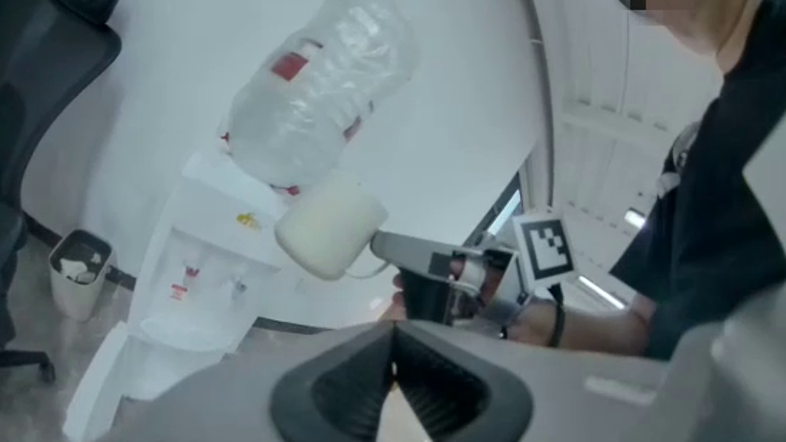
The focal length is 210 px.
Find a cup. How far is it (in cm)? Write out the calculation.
Pixel: (329, 225)
Edges: (297, 264), (361, 186)
Size in the image = sqrt((361 - 297)^2 + (264 - 186)^2) = 101 px
Actual size ≈ 9.0 cm
Distance from the camera = focal length * actual size / size in the image = 210 * 9.0 / 101 = 18.7 cm
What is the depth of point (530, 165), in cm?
232.4
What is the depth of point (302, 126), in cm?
38.5
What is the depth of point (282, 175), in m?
0.427
